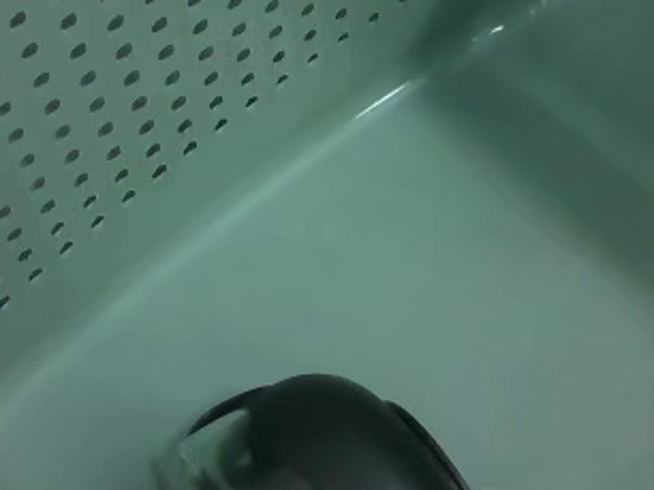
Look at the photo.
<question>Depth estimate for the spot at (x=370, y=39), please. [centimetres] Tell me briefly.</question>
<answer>Seen from the camera, the spot at (x=370, y=39) lies at a depth of 34.9 cm.</answer>
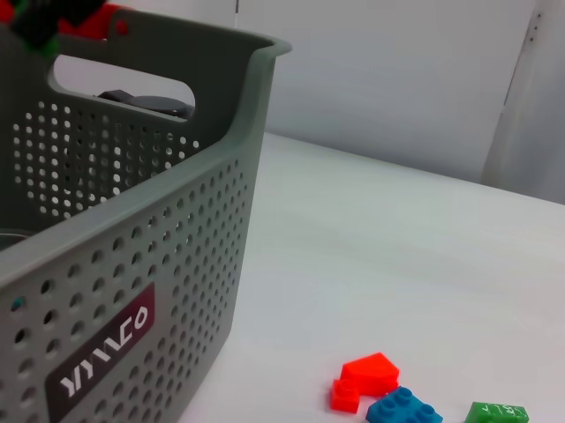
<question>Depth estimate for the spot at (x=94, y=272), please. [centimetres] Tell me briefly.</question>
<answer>Seen from the camera, the spot at (x=94, y=272) lies at a depth of 16.7 cm.</answer>
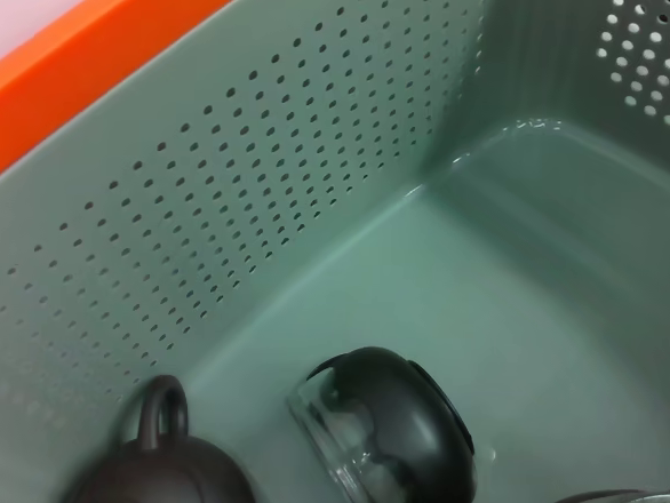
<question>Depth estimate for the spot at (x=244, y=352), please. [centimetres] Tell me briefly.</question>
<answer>Seen from the camera, the spot at (x=244, y=352) lies at a depth of 33.7 cm.</answer>
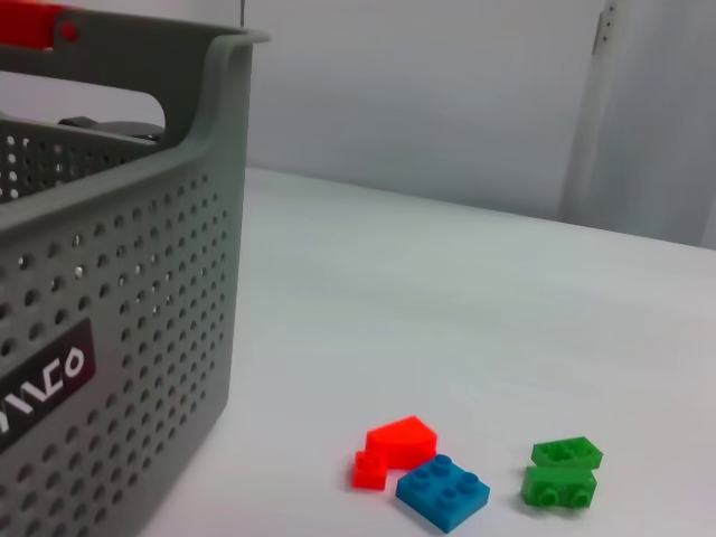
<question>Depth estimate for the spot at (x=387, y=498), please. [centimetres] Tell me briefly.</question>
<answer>Seen from the camera, the spot at (x=387, y=498) lies at a depth of 31.9 cm.</answer>
